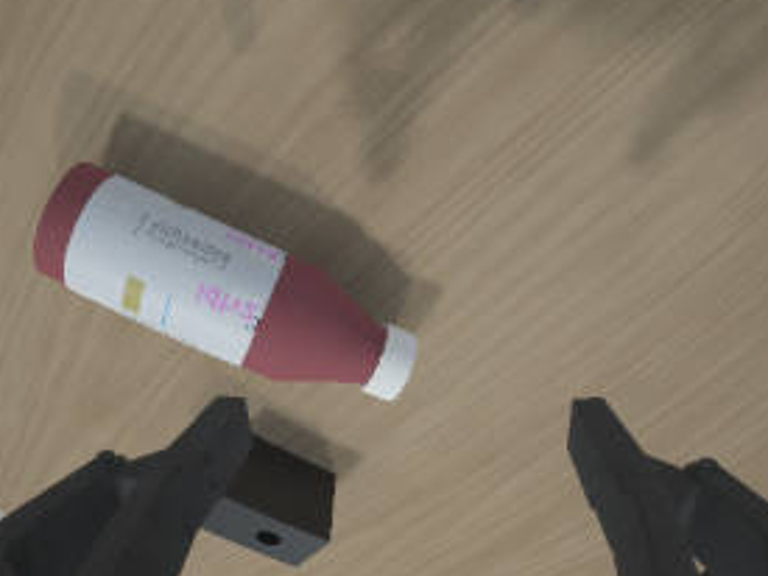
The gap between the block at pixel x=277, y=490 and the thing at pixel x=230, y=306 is 0.072 meters.
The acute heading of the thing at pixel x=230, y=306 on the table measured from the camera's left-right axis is 27 degrees.
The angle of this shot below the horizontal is 60 degrees.
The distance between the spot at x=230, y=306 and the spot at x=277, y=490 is 0.126 meters.
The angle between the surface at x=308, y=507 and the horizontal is 90 degrees.
